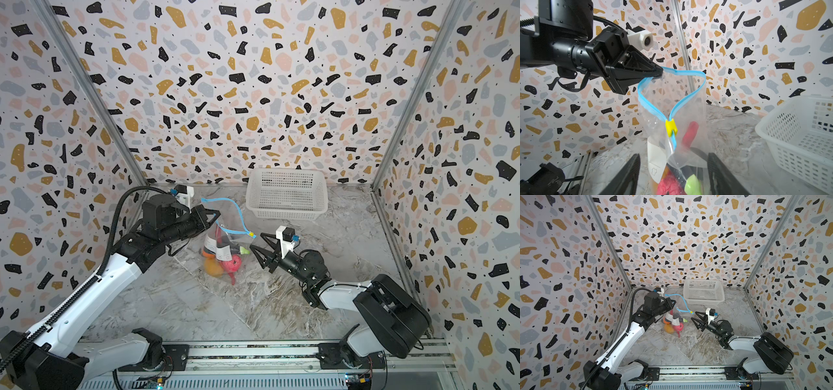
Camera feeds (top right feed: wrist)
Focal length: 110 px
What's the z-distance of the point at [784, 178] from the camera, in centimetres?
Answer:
Around 26 centimetres.
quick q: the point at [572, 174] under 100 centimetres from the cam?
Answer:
Yes
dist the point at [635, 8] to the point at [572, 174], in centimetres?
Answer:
Straight line: 84 centimetres.
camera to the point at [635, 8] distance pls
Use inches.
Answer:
It's 25 inches away.
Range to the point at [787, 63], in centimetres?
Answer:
The camera is 39 centimetres from the point at [787, 63].
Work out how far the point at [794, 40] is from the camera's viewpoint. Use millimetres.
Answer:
Depth: 360 millimetres.
